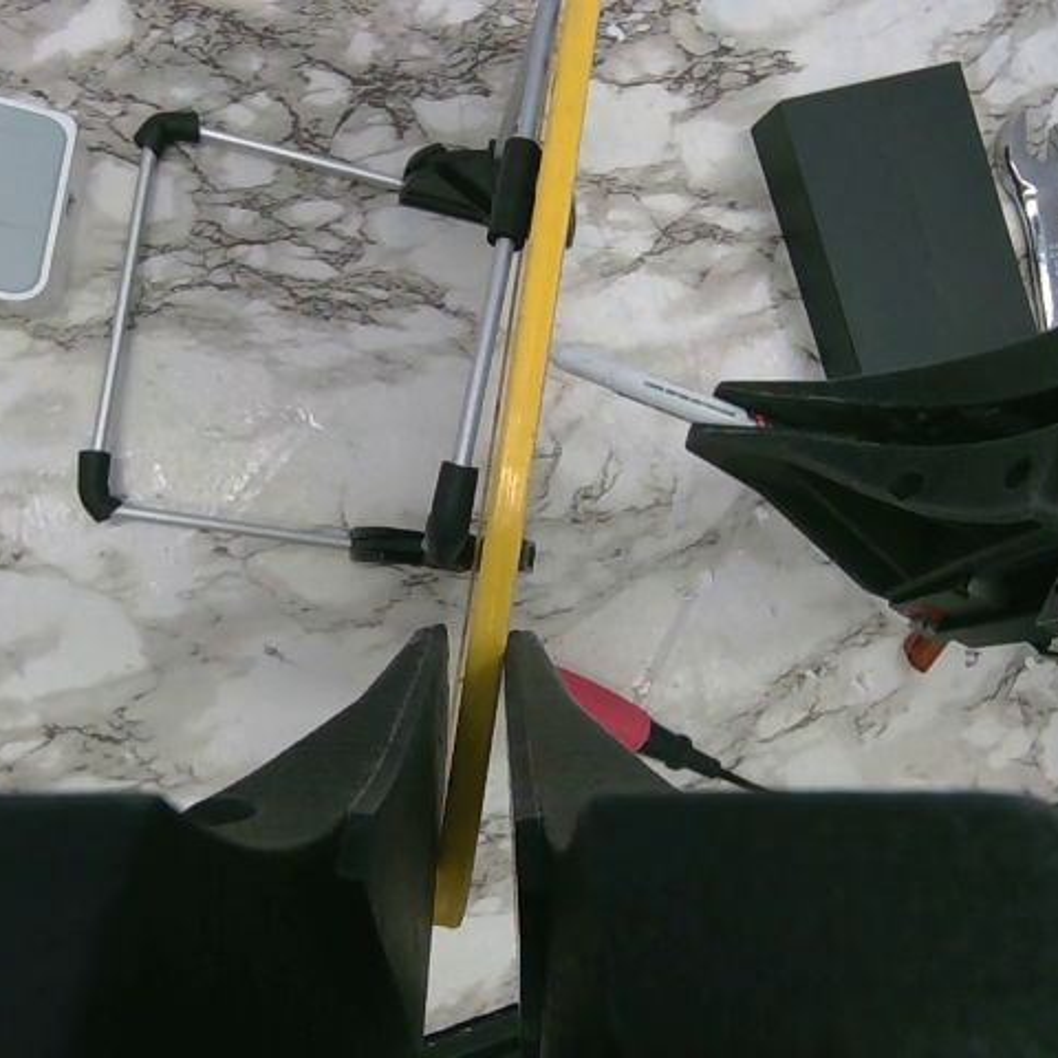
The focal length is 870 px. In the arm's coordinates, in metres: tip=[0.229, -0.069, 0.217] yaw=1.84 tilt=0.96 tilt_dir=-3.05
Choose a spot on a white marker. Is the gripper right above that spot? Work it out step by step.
White marker: at (629, 384)
Where the gripper would land: (477, 649)
Error right in the image: about 0.073 m
Error up in the image: about 0.077 m
Image right, in the arm's axes = (cos(yaw), sin(yaw)) = (cos(1.84), sin(1.84)) = (-0.266, 0.964)
Image up, in the arm's axes = (-sin(yaw), cos(yaw)) = (-0.964, -0.266)
Move = error right * image right + error up * image up = 0.073 * (-0.266, 0.964) + 0.077 * (-0.964, -0.266) = (-0.094, 0.050) m
Target = tip + move = (0.229, -0.069) + (-0.094, 0.050) = (0.135, -0.019) m
Distance to move = sqrt((-0.094)^2 + 0.050^2) = 0.106 m
Lined up (within 0.02 m)? 0.106 >= 0.02, so no
